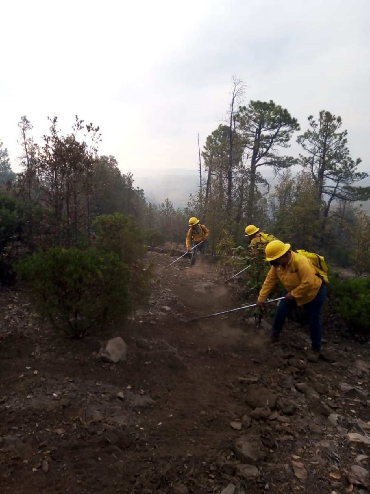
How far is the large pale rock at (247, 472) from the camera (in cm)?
271.5
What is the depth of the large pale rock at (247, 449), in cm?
291.0
